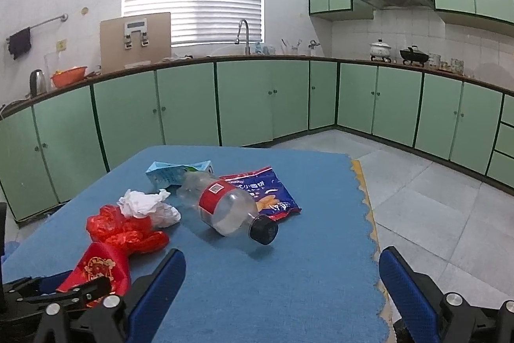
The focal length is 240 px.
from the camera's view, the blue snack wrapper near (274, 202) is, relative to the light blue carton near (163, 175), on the right.
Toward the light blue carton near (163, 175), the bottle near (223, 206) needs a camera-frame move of 14 cm to the left, 4 cm up and 11 cm forward.
